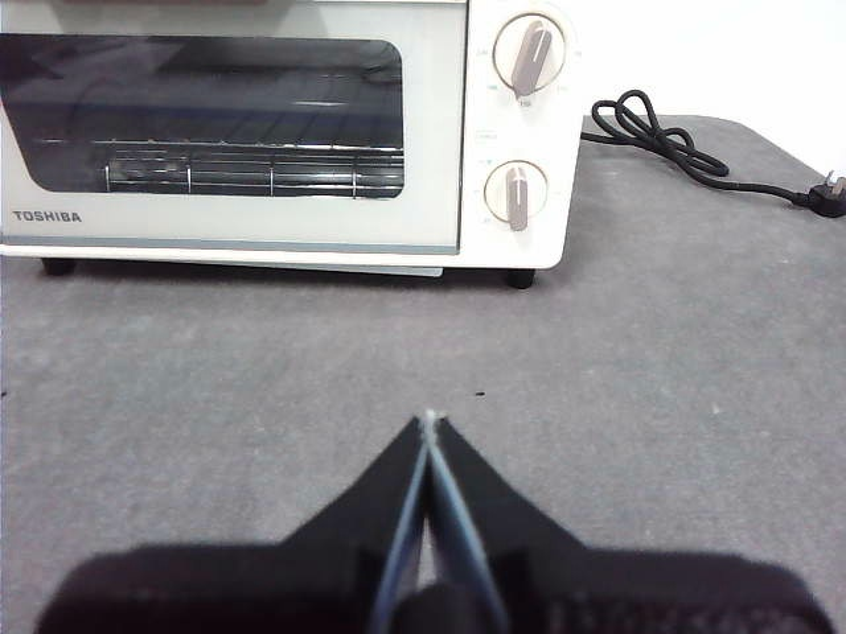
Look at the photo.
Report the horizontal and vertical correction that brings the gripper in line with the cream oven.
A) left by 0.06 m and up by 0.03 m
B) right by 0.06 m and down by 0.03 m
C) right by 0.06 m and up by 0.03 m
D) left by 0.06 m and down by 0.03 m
A
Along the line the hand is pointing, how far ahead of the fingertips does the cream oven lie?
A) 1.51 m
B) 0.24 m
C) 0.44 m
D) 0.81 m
B
